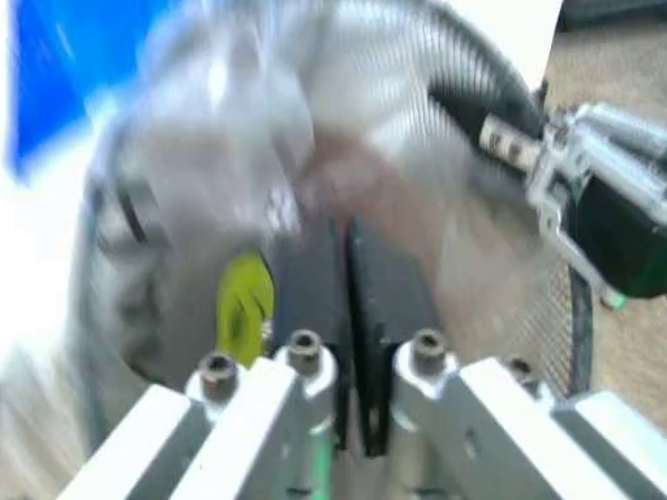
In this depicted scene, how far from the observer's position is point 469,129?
236 mm

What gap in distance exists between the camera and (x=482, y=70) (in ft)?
0.729

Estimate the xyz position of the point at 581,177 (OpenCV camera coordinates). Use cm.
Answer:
(11.2, -2.5, 19.9)

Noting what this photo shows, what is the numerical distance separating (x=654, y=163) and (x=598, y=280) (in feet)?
0.144

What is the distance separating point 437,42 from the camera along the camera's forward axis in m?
0.210

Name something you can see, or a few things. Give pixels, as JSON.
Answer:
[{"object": "bag film", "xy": [242, 149]}]

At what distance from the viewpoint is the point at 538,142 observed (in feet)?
0.739

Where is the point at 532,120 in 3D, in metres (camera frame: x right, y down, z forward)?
(0.102, -0.050, 0.225)

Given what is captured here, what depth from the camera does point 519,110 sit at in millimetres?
226

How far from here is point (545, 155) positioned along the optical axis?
8.59 inches

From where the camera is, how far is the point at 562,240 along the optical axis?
0.214m

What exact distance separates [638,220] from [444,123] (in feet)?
0.308

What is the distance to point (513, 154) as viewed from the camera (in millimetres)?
231
